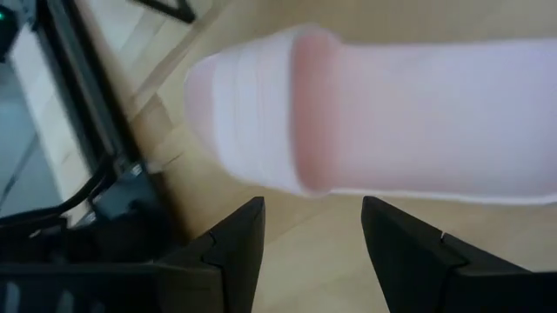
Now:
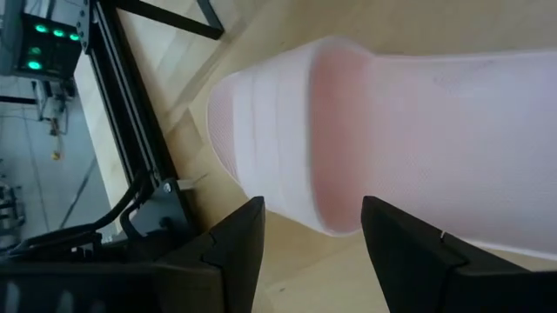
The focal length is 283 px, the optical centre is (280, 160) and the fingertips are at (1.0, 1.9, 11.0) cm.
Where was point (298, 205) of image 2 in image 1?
[281, 177]
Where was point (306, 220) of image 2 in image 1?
[288, 186]
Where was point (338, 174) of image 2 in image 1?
[315, 147]
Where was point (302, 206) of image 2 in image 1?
[285, 177]
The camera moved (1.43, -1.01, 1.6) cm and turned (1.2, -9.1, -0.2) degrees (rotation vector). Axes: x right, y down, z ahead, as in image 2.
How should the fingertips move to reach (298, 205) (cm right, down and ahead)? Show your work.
Same point in image 1: (281, 177)
Lens distortion: small
Without the rotation = (281, 177) rotated by (-1.2, 9.1, 0.2) degrees = (326, 183)
Shift in x = 326 - 298 = 28 px
Pixels from centre = 326 - 280 = 46 px
Depth = (focal length × move right - pixels from centre × move ahead) / shift = (283 × 1.43 - 46 × 1.6) / 28 = (404.69 - 73.6) / 28 = 331.09 / 28 = 11.8 cm
Right of the camera = (x - centre x) × depth / focal length = (298 - 280) × 11.8 / 283 = 0.8 cm
Down from the camera = (y - centre y) × depth / focal length = (205 - 160) × 11.8 / 283 = 1.9 cm
From the fingertips = (right, down, depth) - fingertips = (0.8, 1.9, 11.8) - (1.0, 1.9, 11.0) = (-0.2, 0.0, 0.8) cm
Between the fingers? maybe
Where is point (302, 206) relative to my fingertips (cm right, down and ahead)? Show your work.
Same point in image 1: (285, 177)
Lens distortion: small
Without the rotation = (285, 177) rotated by (-1.2, 9.1, 0.2) degrees = (330, 183)
Shift in x = 330 - 302 = 28 px
Pixels from centre = 330 - 280 = 50 px
Depth = (focal length × move right - pixels from centre × move ahead) / shift = (283 × 1.43 - 50 × 1.6) / 28 = (404.69 - 80) / 28 = 324.69 / 28 = 11.6 cm
Right of the camera = (x - centre x) × depth / focal length = (302 - 280) × 11.6 / 283 = 0.9 cm
Down from the camera = (y - centre y) × depth / focal length = (206 - 160) × 11.6 / 283 = 1.9 cm
From the fingertips = (right, down, depth) - fingertips = (0.9, 1.9, 11.6) - (1.0, 1.9, 11.0) = (-0.1, 0.0, 0.6) cm
Between the fingers? maybe
